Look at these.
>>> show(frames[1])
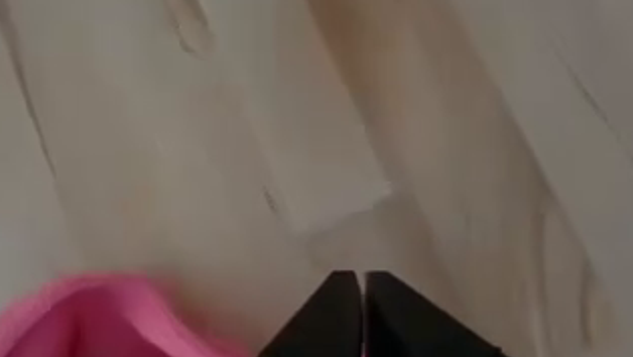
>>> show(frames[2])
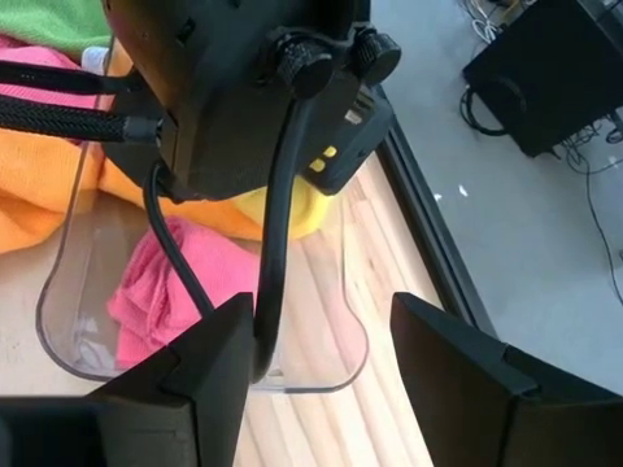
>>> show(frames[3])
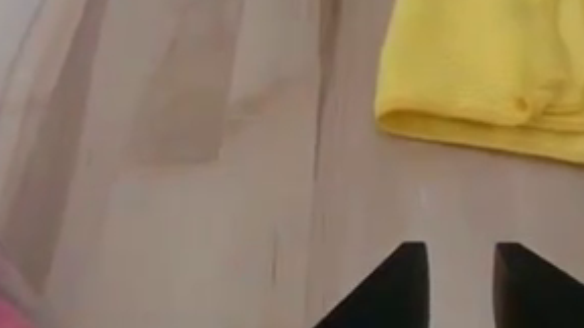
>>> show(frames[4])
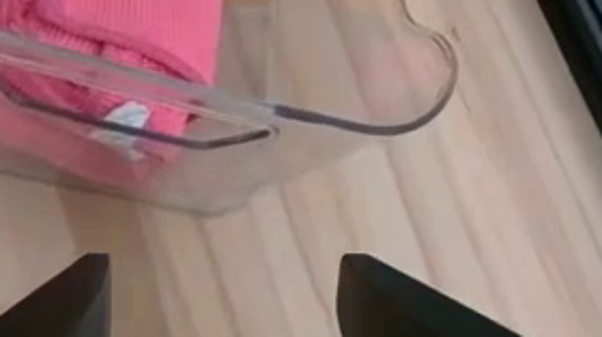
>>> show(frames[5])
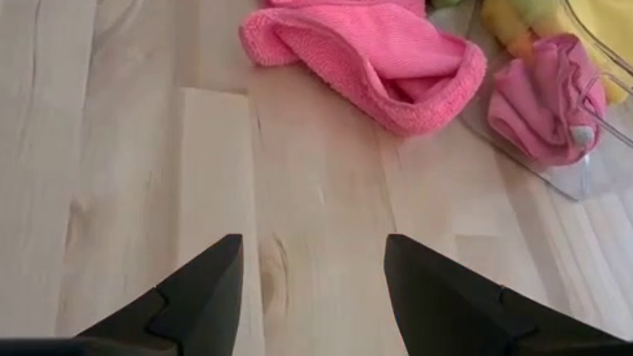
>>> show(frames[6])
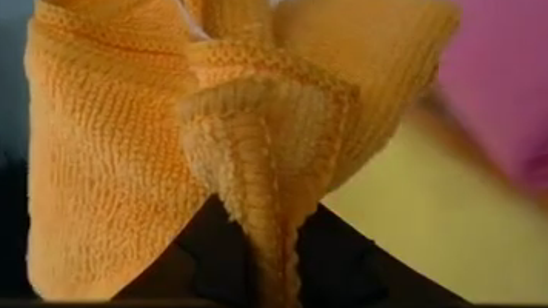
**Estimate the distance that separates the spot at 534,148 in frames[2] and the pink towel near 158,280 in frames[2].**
About 2288 millimetres.

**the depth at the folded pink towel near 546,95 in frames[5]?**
It's roughly 336 millimetres from the lens.

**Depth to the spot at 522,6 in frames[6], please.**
I'd estimate 165 millimetres.

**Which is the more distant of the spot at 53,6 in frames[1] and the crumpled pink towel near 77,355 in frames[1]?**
My answer is the spot at 53,6 in frames[1].

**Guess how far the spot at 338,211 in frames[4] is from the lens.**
I'd estimate 295 millimetres.

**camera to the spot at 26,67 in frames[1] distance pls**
It's about 297 millimetres away.

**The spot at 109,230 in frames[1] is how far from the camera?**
Maybe 275 millimetres.

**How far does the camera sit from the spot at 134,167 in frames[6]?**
It's 98 millimetres away.

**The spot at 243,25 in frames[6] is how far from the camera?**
102 millimetres from the camera.

